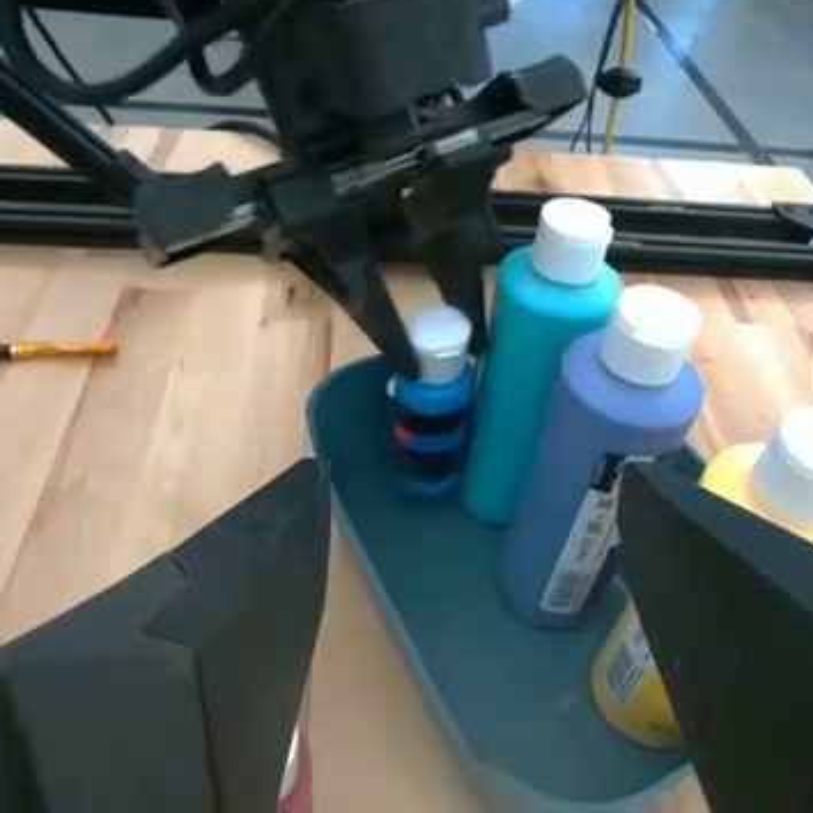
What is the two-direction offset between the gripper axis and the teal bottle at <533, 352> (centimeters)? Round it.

3 centimeters to the right, 3 centimeters down.

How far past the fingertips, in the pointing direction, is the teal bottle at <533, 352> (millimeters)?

182 millimeters.

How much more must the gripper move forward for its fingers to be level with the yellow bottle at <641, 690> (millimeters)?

124 millimeters.

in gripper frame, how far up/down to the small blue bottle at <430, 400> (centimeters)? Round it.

5 centimeters down.

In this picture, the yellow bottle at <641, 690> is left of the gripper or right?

Right.

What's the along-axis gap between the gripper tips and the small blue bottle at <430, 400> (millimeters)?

192 millimeters.

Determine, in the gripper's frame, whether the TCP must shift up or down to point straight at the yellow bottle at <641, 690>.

Down.

